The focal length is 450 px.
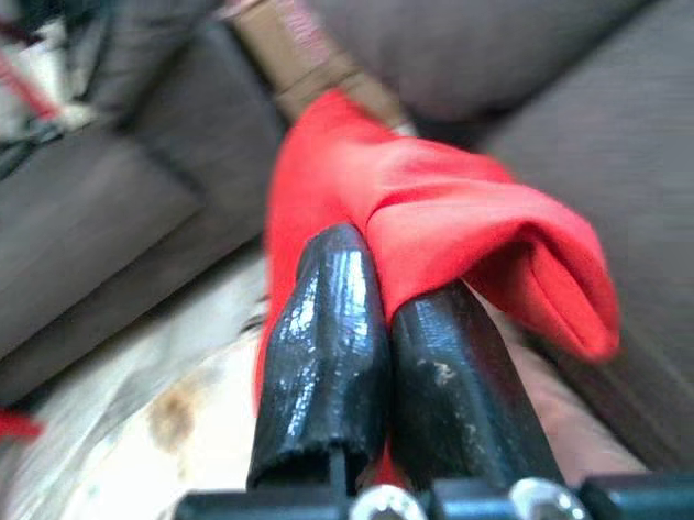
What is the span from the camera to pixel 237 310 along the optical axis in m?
1.018

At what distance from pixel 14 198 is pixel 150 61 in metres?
0.411

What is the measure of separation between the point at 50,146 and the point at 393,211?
1.097 metres

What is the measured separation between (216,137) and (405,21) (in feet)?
2.263

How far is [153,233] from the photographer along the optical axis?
0.915 meters

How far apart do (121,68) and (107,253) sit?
0.362m

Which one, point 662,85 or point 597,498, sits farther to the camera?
point 662,85

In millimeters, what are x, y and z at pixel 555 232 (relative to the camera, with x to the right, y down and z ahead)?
(30, -4, 64)

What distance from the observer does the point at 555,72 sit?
252mm

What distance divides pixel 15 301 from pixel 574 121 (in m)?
1.062

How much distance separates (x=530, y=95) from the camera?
0.258 meters

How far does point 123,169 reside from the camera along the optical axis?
83.5 centimetres

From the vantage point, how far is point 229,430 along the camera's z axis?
0.821 meters

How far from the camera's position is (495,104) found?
0.874ft

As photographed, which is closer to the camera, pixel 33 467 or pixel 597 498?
pixel 597 498

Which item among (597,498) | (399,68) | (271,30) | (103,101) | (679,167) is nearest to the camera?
(597,498)

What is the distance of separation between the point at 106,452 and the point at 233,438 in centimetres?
35.5

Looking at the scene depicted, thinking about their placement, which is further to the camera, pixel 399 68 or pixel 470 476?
pixel 399 68

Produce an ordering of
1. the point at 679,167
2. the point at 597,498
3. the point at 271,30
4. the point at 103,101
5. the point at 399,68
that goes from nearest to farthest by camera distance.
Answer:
the point at 597,498 < the point at 679,167 < the point at 399,68 < the point at 103,101 < the point at 271,30

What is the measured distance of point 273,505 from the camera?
51 mm

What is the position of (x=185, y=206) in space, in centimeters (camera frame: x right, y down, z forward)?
(-33.0, -11.0, 90.6)

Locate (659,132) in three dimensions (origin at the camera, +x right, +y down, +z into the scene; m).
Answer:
(0.131, -0.053, 0.187)

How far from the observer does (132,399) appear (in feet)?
3.337
